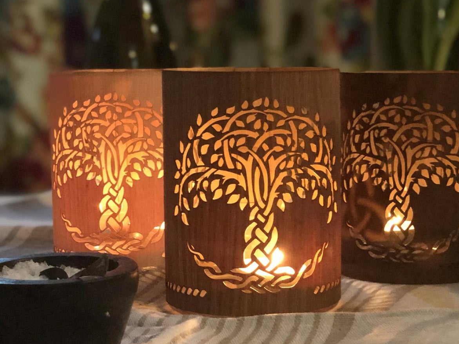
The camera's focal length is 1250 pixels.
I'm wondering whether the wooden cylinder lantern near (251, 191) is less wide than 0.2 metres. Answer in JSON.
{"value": true}
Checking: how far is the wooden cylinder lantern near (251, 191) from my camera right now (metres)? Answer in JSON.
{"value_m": 0.525}
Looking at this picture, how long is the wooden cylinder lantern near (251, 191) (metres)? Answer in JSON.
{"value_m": 0.103}
